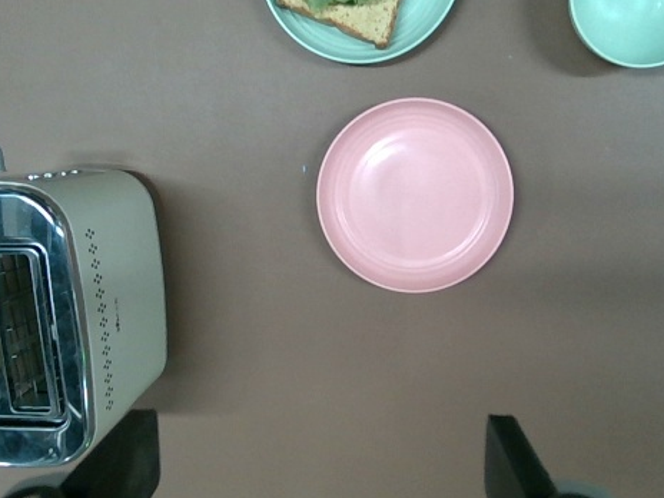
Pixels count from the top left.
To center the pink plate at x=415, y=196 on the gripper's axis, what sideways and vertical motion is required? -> 7.0 cm to the right, 6.5 cm up
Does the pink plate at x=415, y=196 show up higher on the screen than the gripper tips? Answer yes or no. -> yes
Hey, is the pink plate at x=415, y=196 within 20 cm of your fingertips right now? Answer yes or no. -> no
